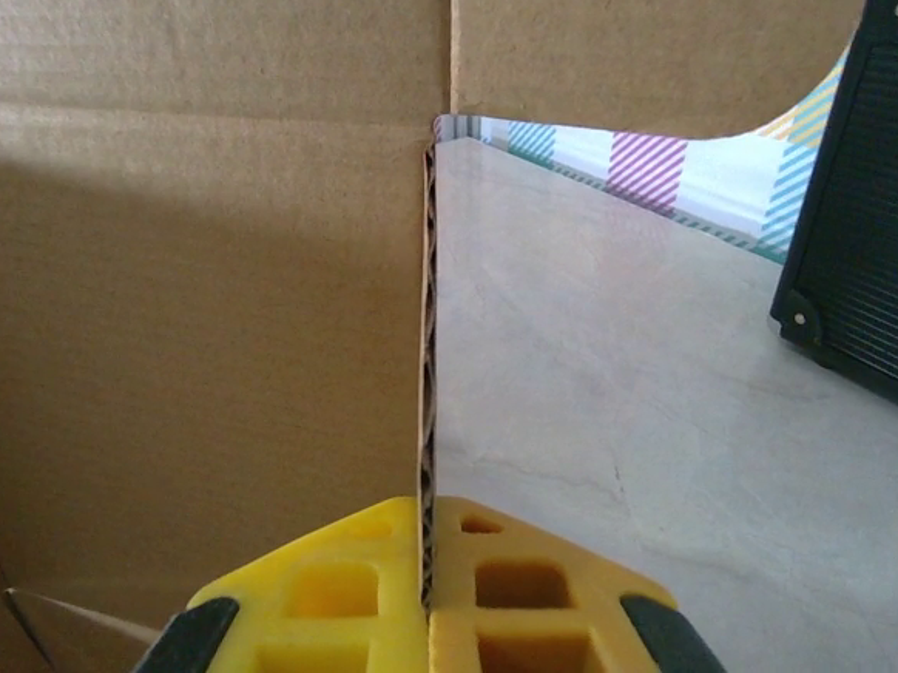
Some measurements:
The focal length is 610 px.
Say whether the black case at (844, 306) is less than 70 cm from the pincer tips. True or false?
=> True
What's the left-right and up-down distance between where the gripper is pointing and the cardboard at (182, 240)? Use a full sentence.
=> The planar move that aligns the end effector with the cardboard at (182, 240) is 4.4 cm to the left and 3.5 cm up.
Is the gripper going to be short of the cardboard at (182, 240) even after moving 2 cm in the direction it points? True or false?
=> True
